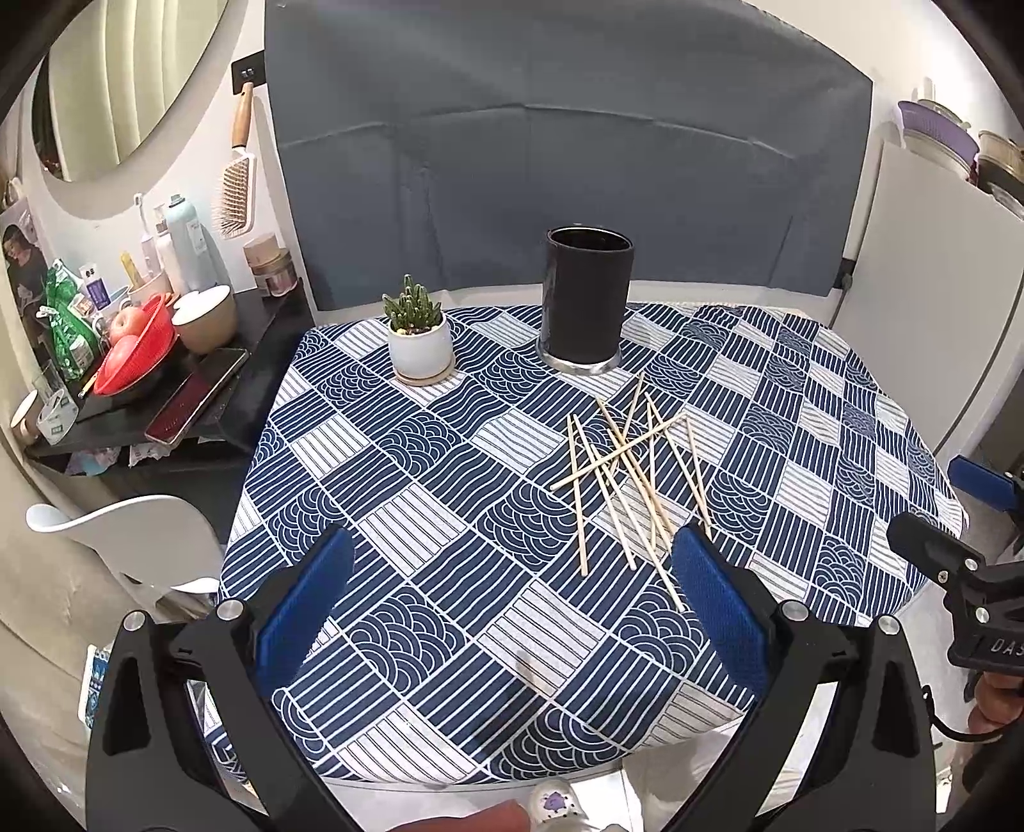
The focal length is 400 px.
Scanning the picture right to left like Arabic text, which would you reach first, the chopstick at 584,440 or the small green spiky plant at 410,313?
(A) the chopstick
(B) the small green spiky plant
Answer: (A) the chopstick
If the wrist camera rolled 180 degrees about its lens axis, on which side of the chopstick at 584,440 would the small green spiky plant at 410,313 appear, left or right?
(A) left
(B) right
Answer: (B) right
Treating the picture as a map oriented with south at the top, which is further south: the small green spiky plant at 410,313 or the chopstick at 584,440?
(A) the chopstick
(B) the small green spiky plant
Answer: (B) the small green spiky plant
